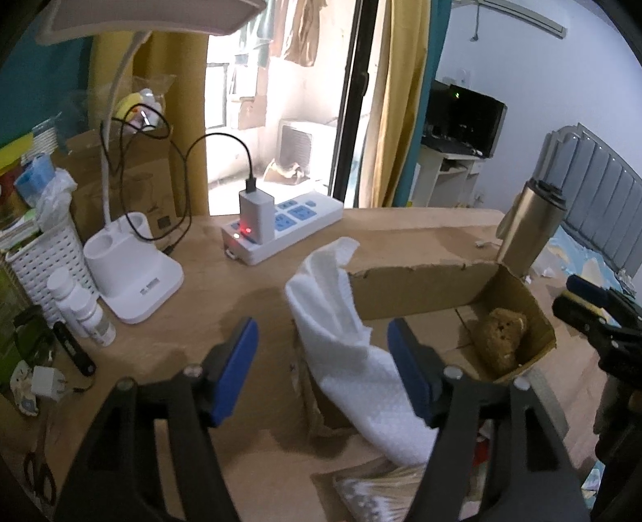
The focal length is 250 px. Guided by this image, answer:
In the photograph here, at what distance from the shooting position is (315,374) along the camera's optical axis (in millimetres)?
153

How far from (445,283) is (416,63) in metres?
0.944

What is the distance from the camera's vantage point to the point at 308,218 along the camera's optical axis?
35.4 cm

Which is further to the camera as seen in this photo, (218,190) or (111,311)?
(218,190)

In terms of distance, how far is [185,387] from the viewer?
6.5 centimetres

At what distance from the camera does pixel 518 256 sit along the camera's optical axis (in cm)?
32.0

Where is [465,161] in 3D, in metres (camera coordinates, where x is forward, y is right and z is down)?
(1.331, 0.933, -0.645)

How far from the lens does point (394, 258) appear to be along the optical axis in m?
0.350

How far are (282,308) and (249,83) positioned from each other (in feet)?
7.486

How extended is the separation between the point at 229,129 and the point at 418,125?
1733 millimetres

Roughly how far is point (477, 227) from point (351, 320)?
0.454 m

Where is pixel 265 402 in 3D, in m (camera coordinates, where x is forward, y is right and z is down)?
(0.181, -0.046, 0.118)

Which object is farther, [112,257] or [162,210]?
[162,210]

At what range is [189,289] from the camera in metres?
0.261

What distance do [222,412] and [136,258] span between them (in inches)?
9.59

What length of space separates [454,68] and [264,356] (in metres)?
2.221

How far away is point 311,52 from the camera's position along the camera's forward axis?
43.13 inches

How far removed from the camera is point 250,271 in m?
0.298

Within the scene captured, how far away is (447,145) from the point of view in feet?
3.896

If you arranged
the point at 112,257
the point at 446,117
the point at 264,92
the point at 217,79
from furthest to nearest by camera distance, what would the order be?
the point at 264,92, the point at 217,79, the point at 446,117, the point at 112,257

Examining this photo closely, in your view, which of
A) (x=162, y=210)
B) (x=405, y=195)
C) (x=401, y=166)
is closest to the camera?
(x=162, y=210)

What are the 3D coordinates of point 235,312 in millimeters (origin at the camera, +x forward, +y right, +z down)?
(249, -90, 55)
